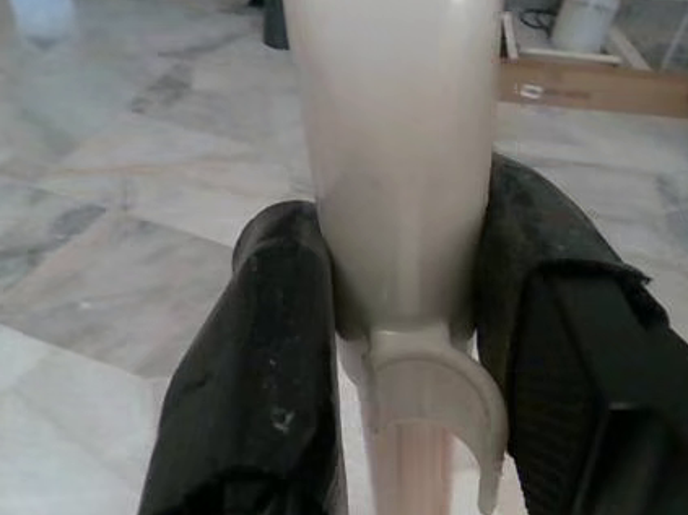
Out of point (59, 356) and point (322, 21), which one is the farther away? point (59, 356)
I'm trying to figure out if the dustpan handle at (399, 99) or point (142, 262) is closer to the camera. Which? the dustpan handle at (399, 99)
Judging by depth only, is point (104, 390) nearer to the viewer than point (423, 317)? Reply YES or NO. NO
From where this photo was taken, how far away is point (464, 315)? around 0.085 m
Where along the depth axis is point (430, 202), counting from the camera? around 0.073 m
